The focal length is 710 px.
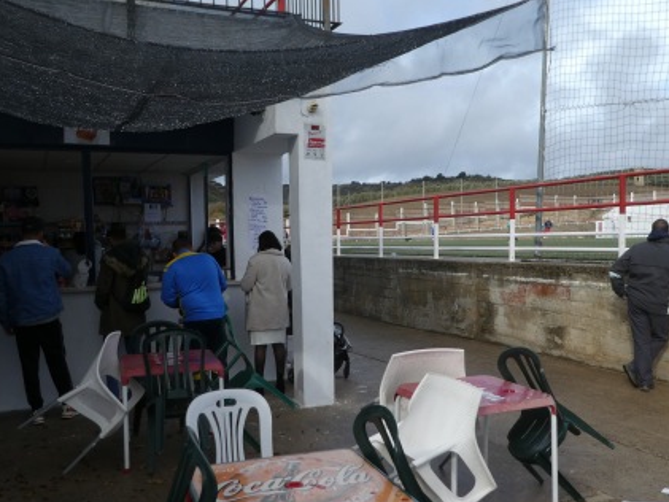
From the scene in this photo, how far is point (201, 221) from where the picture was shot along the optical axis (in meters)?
9.44

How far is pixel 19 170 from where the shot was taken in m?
8.99

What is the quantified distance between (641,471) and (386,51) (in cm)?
320

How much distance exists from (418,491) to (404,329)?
29.3 feet

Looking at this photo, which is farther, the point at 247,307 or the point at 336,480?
the point at 247,307

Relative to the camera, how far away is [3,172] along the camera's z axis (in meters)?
8.94

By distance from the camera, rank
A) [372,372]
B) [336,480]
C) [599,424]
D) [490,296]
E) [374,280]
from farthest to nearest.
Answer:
1. [374,280]
2. [490,296]
3. [372,372]
4. [599,424]
5. [336,480]

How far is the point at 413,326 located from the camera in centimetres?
1154

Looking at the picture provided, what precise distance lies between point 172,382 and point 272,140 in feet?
8.68

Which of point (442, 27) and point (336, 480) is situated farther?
point (442, 27)

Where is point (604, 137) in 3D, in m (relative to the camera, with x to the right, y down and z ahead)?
(3.16, -1.33, 8.29)

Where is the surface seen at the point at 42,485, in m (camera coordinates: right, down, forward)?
(-1.89, 1.52, 4.62)

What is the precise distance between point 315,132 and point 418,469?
3667 millimetres

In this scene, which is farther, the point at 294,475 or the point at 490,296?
the point at 490,296

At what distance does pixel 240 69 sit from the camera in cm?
398

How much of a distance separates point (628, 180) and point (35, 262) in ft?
20.2

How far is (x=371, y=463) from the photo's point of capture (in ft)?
9.45

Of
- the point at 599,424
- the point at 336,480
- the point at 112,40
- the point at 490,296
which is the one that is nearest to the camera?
the point at 336,480

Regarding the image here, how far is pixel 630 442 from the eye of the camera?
5.26m

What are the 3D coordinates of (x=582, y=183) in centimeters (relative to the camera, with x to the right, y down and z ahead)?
(318, -87, 907)

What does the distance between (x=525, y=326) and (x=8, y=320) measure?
236 inches

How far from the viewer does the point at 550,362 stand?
8.22m

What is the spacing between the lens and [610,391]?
681 cm
